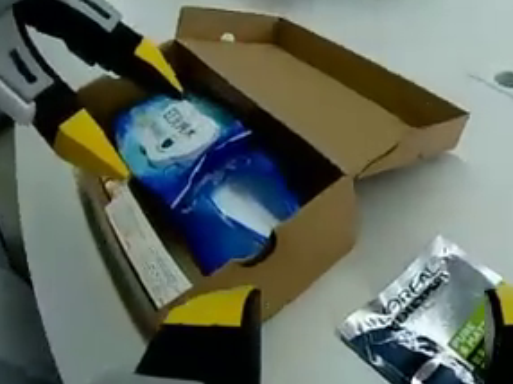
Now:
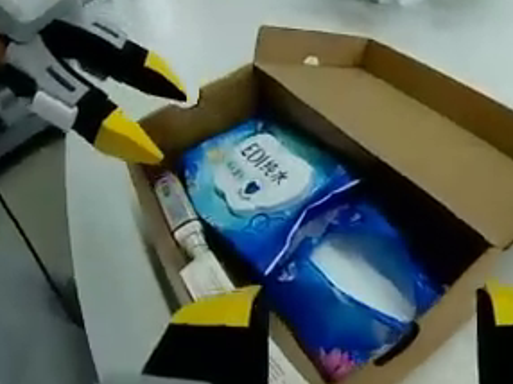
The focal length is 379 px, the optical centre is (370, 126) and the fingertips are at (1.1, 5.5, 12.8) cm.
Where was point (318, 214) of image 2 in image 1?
[219, 162]
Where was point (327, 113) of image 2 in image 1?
[231, 80]
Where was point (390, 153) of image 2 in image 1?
[280, 110]
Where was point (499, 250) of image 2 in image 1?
[350, 178]
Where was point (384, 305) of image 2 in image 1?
[259, 227]
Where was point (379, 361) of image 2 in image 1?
[244, 264]
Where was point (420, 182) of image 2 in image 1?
[300, 131]
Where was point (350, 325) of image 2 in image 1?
[234, 244]
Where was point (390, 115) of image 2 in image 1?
[288, 81]
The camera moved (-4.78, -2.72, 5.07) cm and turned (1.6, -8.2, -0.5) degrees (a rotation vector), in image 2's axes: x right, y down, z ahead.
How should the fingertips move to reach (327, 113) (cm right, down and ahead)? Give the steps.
Match in image 1: (231, 80)
Lens distortion: too large to triangulate
Estimated depth ≈ 29.8 cm
Right of the camera = (x − centre x) × depth ÷ focal length = (327 − 370) × 29.8 ÷ 379 = -3.4 cm
Down from the camera = (y − centre y) × depth ÷ focal length = (113 − 126) × 29.8 ÷ 379 = -1.0 cm
Offset = (right, down, depth) − fingertips = (-3.4, -1.0, 29.8) − (1.1, 5.5, 12.8) = (-4.5, -6.5, 17.0) cm
Would closing now pinch that exact spot? no
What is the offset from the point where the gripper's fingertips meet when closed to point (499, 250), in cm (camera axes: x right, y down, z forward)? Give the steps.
Match in image 1: (350, 178)
Lens distortion: too large to triangulate
Estimated depth ≈ 18.7 cm
Right of the camera ≈ 6.9 cm
Down from the camera ≈ 6.6 cm
Offset = (right, down, depth) − fingertips = (6.9, 6.6, 18.7) − (1.1, 5.5, 12.8) = (5.8, 1.1, 5.9) cm
Would closing now pinch that exact spot? no
